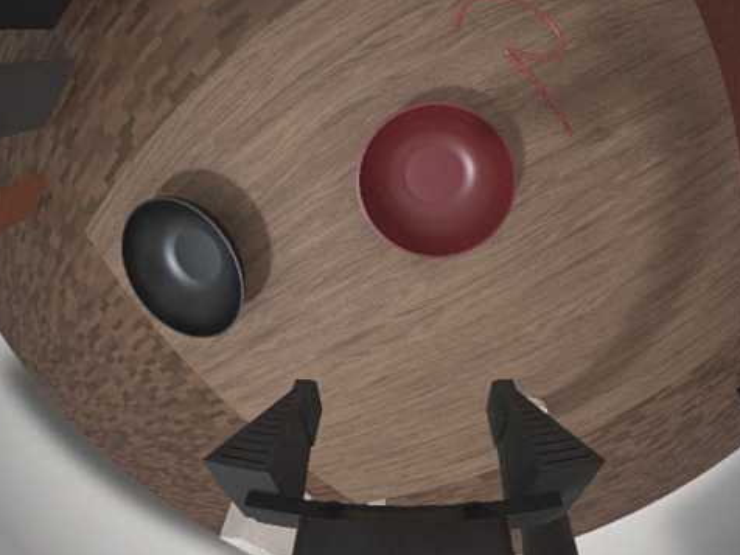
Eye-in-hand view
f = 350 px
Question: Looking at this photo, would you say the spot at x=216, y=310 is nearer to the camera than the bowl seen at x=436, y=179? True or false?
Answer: False.

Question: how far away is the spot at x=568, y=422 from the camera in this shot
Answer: About 0.489 m.

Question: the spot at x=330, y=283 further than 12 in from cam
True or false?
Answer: True.

